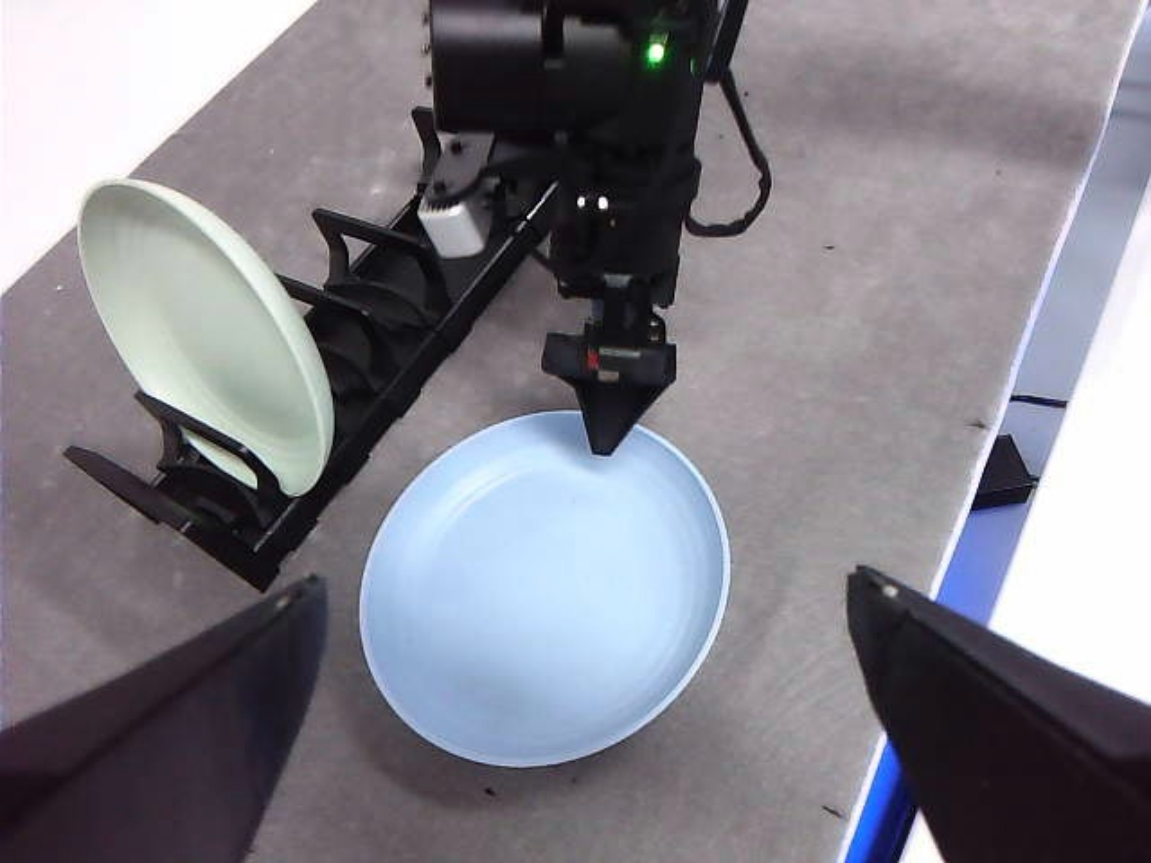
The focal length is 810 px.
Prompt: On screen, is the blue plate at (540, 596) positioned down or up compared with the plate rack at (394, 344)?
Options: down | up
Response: down

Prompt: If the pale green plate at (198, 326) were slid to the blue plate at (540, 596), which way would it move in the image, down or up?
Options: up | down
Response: down

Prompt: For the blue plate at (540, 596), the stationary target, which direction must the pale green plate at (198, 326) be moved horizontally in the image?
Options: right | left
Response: right

